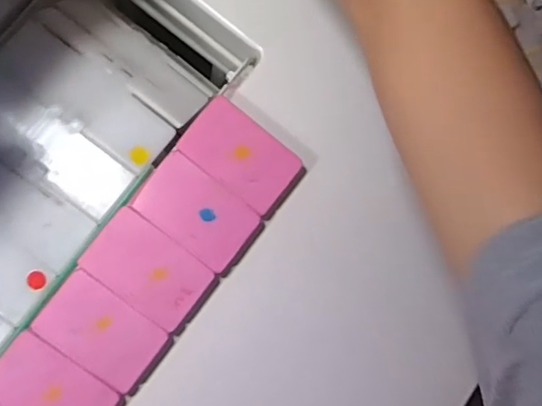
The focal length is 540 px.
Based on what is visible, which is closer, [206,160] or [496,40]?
[496,40]

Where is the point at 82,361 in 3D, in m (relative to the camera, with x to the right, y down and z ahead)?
(-0.108, 0.091, 0.309)

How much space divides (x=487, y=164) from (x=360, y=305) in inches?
6.54

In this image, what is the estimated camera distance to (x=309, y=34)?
35.6cm

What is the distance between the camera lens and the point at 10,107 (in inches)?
13.00

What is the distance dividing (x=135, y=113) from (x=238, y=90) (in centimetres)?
7.0

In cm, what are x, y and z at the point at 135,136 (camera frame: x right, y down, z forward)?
(-8.5, -4.2, 33.8)

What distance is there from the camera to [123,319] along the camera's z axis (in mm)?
315

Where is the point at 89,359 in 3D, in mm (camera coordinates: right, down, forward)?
(-104, 90, 310)

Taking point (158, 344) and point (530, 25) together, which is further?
point (530, 25)

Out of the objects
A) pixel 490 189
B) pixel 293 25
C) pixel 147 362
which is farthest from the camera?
pixel 293 25

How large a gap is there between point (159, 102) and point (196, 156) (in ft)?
0.154

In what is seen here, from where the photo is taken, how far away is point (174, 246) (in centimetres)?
32.6

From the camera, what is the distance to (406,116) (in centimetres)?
23.0

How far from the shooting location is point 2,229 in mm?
319

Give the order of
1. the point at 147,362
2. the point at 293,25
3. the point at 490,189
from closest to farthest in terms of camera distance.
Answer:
the point at 490,189, the point at 147,362, the point at 293,25

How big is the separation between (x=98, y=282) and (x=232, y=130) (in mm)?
122

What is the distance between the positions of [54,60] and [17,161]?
0.067 metres

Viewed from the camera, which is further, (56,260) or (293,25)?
(293,25)

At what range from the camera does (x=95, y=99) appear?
337 mm

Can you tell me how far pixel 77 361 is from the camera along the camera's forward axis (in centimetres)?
30.8

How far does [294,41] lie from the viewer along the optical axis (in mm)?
359

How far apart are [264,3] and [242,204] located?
138 millimetres
